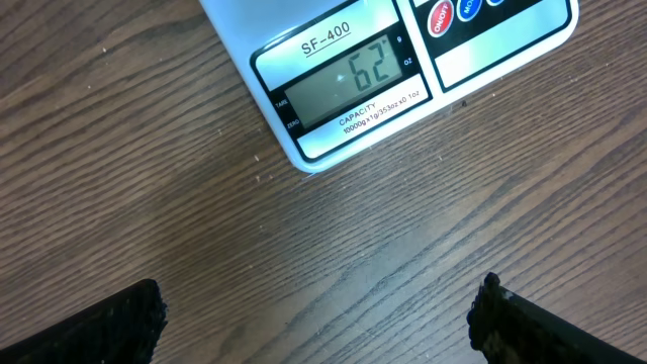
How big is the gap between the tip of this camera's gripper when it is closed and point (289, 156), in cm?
7.8

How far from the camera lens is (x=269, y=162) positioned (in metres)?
0.172

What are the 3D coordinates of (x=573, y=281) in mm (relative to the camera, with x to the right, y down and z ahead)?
(156, 62, 203)

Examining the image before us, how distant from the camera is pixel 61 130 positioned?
161mm

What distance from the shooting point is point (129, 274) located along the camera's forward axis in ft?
0.592

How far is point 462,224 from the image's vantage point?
0.618 ft

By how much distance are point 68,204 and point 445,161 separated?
20.1 centimetres

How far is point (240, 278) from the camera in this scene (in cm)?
18.6

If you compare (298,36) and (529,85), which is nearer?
(298,36)

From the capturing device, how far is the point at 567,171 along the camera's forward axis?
185mm

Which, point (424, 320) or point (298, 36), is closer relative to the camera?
point (298, 36)

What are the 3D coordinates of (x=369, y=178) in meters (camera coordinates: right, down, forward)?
(0.024, -0.002, 0.178)

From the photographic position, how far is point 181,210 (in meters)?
0.174

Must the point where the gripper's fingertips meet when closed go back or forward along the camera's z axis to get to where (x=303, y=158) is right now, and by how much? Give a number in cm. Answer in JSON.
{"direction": "forward", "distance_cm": 6.2}

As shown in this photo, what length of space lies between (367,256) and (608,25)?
17.4cm

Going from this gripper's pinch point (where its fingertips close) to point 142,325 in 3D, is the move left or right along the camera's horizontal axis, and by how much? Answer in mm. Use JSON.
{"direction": "left", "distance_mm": 47}

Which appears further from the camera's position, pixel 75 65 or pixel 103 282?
pixel 103 282

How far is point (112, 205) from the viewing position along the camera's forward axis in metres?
0.171

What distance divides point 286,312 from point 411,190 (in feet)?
0.334

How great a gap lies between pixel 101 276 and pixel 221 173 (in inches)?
3.55

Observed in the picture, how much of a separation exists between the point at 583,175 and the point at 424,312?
12.2 centimetres

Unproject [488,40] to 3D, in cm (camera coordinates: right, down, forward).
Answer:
(7.5, -6.5, 14.9)

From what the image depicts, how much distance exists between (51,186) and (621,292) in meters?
0.338

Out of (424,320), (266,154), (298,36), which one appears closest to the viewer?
(298,36)

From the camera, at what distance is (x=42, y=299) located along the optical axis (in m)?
0.180

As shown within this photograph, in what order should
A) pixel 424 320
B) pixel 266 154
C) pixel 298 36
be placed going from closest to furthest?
pixel 298 36
pixel 266 154
pixel 424 320

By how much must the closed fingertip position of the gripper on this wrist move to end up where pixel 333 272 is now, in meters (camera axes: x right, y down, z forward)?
(0.006, 0.018, 0.094)
